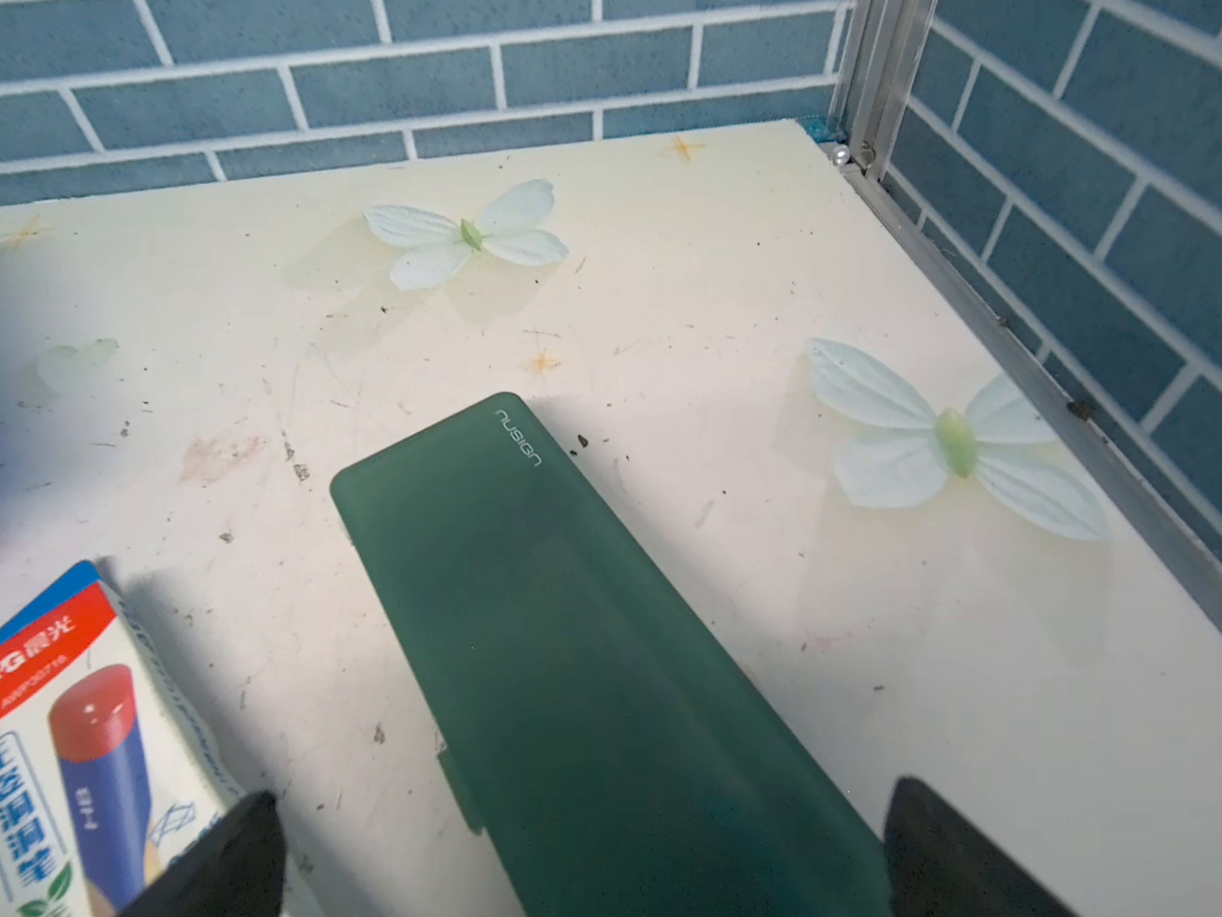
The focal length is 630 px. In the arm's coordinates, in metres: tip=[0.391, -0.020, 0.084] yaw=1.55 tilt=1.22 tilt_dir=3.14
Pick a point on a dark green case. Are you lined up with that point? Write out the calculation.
Dark green case: pixel (585, 646)
Where the gripper would land if lowered straight down: (580, 889)
Gap right in the image ≈ 0.001 m
Gap up in the image ≈ 0.051 m
Image right, in the arm's axes = (cos(yaw), sin(yaw)) = (cos(1.55), sin(1.55)) = (0.021, 1.000)
Image up, in the arm's axes = (-sin(yaw), cos(yaw)) = (-1.000, 0.021)
Move = gap right * image right + gap up * image up = 0.001 * (0.021, 1.000) + 0.051 * (-1.000, 0.021) = (-0.051, 0.002) m
Goal = tip + move = (0.391, -0.020) + (-0.051, 0.002) = (0.340, -0.018) m
Length of the move = sqrt((-0.051)^2 + 0.002^2) = 0.051 m
Lined up (within 0.02 m)? 0.051 >= 0.02, so no
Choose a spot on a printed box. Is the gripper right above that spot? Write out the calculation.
Printed box: pixel (49, 743)
Where the gripper would land if lowered straight down: (580, 889)
Gap right in the image ≈ -0.138 m
Gap up in the image ≈ 0.029 m
Image right, in the arm's axes = (cos(yaw), sin(yaw)) = (cos(1.55), sin(1.55)) = (0.021, 1.000)
Image up, in the arm's axes = (-sin(yaw), cos(yaw)) = (-1.000, 0.021)
Move = gap right * image right + gap up * image up = -0.138 * (0.021, 1.000) + 0.029 * (-1.000, 0.021) = (-0.032, -0.137) m
Goal = tip + move = (0.391, -0.020) + (-0.032, -0.137) = (0.359, -0.157) m
Length of the move = sqrt((-0.032)^2 + (-0.137)^2) = 0.141 m
Lined up (within 0.02 m)? 0.141 >= 0.02, so no
